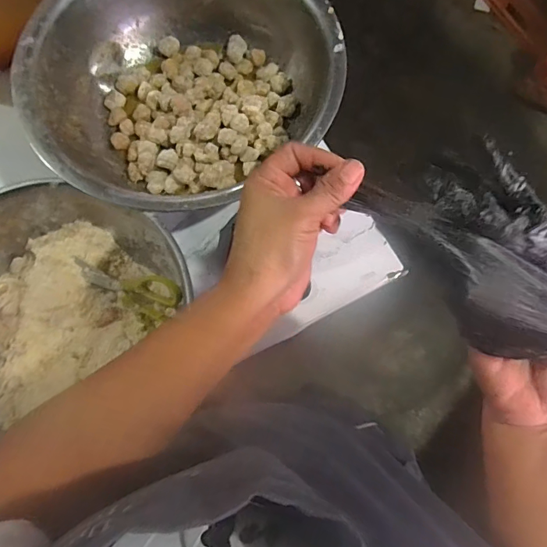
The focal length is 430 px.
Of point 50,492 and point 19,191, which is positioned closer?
point 50,492

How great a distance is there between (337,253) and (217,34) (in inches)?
16.99

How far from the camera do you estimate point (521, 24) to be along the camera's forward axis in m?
1.453

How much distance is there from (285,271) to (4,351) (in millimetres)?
446

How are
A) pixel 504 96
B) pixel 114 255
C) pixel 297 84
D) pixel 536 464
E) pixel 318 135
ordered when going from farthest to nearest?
1. pixel 504 96
2. pixel 297 84
3. pixel 114 255
4. pixel 318 135
5. pixel 536 464

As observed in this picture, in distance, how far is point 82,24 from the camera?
0.604 metres

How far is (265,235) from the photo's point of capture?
26.7cm

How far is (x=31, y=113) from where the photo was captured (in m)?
0.517

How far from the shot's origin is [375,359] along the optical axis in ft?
3.862

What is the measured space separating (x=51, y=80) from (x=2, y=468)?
1.735 ft

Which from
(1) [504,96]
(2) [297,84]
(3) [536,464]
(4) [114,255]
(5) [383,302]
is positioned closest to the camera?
(3) [536,464]

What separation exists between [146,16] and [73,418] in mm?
628

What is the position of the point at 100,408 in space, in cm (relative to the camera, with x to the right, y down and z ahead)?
(-10.0, 7.7, 26.1)

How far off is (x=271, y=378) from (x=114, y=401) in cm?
91.4

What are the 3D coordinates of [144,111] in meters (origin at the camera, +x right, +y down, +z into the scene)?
(-0.194, -0.244, 0.639)

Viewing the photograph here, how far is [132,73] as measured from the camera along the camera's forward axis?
663 mm

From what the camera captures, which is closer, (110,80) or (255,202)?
(255,202)

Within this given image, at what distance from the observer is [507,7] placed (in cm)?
146.6

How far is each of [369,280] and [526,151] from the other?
1204mm

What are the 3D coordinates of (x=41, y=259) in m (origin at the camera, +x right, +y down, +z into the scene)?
(-0.285, -0.019, 0.541)

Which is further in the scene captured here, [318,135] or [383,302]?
[383,302]

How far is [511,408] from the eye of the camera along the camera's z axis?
295mm

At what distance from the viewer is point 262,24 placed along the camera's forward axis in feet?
2.100
